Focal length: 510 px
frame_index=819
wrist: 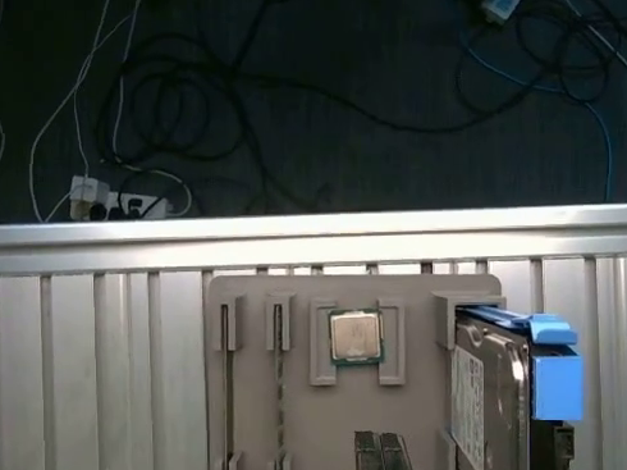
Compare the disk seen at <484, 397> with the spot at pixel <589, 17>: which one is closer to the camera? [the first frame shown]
the disk seen at <484, 397>
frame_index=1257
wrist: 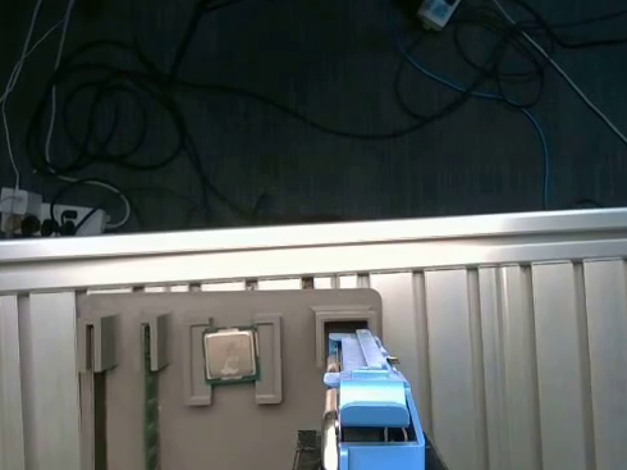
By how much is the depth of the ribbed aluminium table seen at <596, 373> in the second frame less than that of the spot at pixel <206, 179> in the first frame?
88.0 cm
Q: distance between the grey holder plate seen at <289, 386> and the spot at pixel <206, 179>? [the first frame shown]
approximately 94.1 cm
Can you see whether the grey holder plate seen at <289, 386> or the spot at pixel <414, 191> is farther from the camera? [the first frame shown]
the spot at pixel <414, 191>
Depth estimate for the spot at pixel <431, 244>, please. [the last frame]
approximately 36.5 cm
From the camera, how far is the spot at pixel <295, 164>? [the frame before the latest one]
approximately 121.8 cm
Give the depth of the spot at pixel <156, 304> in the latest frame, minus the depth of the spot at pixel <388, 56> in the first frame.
-87.1 cm
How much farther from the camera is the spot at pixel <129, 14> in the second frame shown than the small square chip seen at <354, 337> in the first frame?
89.7 cm
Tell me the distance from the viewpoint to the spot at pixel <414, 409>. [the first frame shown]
approximately 34.7 cm
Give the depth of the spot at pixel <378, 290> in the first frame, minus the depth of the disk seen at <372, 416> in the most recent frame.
23.6 cm
